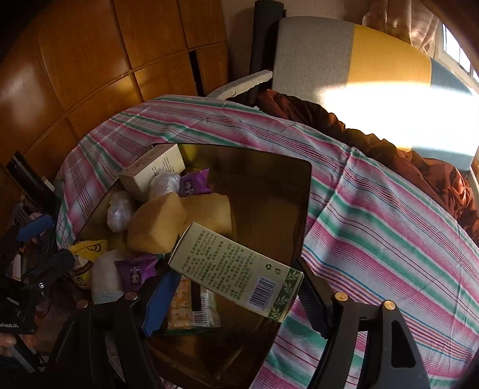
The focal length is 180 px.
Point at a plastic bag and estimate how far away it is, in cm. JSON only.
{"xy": [120, 212], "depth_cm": 23.4}
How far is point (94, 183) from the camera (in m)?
0.336
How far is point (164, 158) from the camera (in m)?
0.259
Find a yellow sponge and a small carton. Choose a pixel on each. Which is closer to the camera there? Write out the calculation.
Yellow sponge: at (155, 226), depth: about 16.0 cm
Small carton: at (260, 284), depth: about 9.3 cm
Compare the depths: 9.3 < 16.0
Closer: small carton
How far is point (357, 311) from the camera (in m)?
0.059
